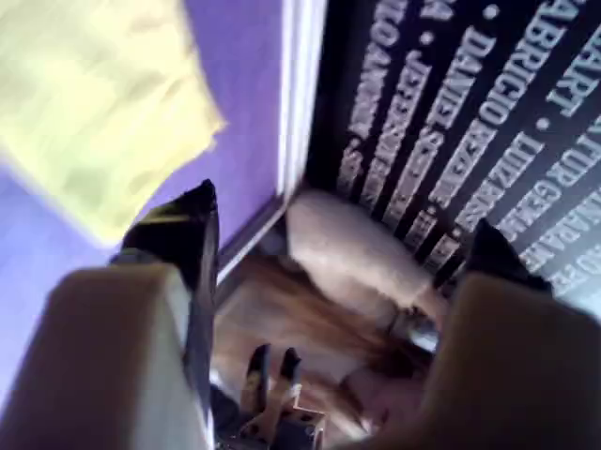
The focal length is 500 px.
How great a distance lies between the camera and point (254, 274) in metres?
0.907
